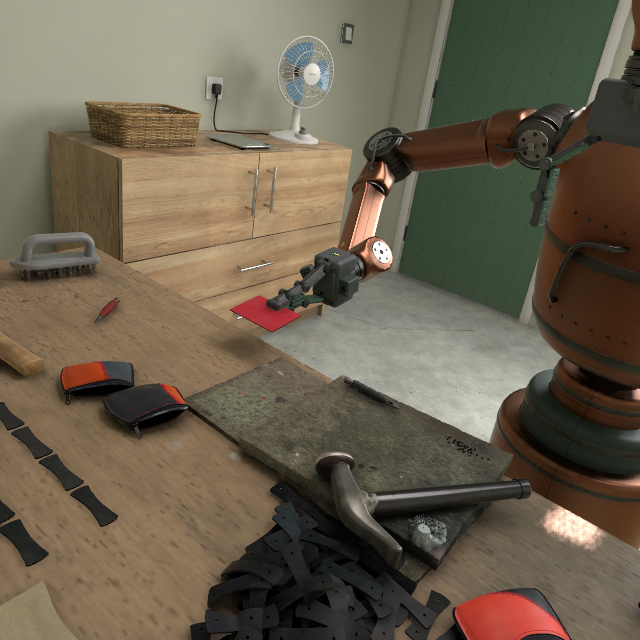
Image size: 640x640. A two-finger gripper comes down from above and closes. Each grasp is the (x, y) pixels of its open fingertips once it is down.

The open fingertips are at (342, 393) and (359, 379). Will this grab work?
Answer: Yes

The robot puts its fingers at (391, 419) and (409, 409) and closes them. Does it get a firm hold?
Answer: No

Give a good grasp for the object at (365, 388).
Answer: [[365, 403], [383, 393]]

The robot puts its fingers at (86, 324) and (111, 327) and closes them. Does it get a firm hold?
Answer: No

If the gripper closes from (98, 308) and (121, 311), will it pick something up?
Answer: Yes

